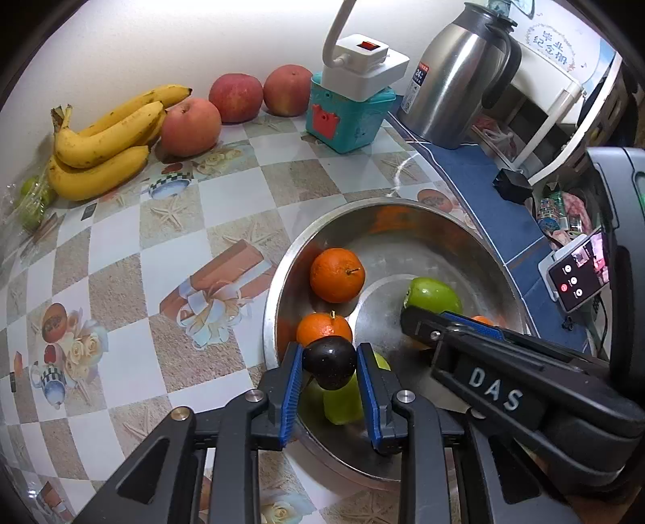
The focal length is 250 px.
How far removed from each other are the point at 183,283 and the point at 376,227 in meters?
0.169

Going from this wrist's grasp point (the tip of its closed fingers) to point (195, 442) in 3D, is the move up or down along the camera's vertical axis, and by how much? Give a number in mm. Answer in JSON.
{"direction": "down", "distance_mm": 18}

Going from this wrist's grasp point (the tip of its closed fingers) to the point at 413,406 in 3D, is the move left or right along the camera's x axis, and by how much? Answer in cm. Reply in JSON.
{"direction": "right", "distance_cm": 3.0}

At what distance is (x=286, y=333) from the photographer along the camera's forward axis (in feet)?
0.507

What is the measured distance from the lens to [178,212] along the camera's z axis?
7.71 inches

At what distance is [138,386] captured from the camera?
0.449 ft

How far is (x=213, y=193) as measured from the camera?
8.29 inches

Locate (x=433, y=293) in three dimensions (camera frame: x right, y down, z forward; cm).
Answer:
(8.0, 0.7, 17.5)

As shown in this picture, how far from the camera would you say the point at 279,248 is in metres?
0.202

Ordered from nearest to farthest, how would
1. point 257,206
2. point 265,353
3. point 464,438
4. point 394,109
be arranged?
1. point 464,438
2. point 265,353
3. point 257,206
4. point 394,109

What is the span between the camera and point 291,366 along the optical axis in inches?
3.97

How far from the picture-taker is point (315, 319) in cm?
15.5

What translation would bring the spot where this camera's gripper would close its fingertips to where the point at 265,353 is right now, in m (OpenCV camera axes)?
(-0.036, 0.006, 0.009)

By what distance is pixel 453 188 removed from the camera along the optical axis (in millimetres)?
287

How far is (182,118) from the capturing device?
0.182 m

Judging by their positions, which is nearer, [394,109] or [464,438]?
[464,438]

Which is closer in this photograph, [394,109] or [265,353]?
[265,353]

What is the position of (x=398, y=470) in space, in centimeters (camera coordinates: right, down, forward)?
(4.9, 12.9, 13.1)

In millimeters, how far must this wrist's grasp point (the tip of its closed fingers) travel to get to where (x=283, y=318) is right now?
39

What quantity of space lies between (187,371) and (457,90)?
0.468m

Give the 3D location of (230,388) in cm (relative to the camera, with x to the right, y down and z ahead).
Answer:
(-6.8, 7.3, 15.4)

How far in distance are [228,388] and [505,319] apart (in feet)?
0.828

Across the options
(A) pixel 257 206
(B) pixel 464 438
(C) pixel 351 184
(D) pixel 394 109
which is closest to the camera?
(B) pixel 464 438

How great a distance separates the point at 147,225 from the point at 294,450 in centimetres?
22.8

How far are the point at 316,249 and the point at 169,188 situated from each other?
0.561ft

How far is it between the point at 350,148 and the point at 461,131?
0.222 metres

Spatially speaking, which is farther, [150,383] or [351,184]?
[351,184]
